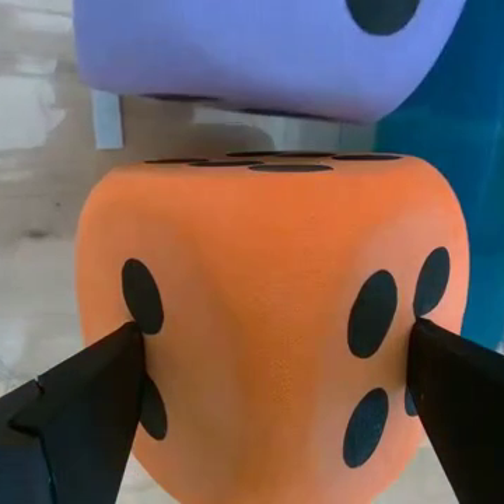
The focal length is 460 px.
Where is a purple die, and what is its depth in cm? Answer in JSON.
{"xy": [254, 56], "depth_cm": 8.2}
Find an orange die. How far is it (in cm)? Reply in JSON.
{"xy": [268, 336], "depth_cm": 7.3}
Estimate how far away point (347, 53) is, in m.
0.087
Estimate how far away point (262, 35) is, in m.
0.081
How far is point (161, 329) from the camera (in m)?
0.088
